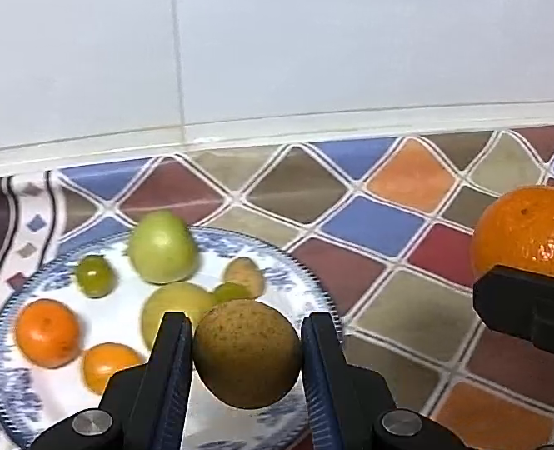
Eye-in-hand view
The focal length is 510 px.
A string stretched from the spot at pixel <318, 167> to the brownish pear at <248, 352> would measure 34.1 cm.
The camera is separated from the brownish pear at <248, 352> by 11.3 cm.
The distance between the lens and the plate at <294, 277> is 34.3 cm.
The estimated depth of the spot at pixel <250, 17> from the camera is 39.3 cm.
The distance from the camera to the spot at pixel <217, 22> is 38.9 cm.
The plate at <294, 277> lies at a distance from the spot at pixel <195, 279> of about 6.9 cm.
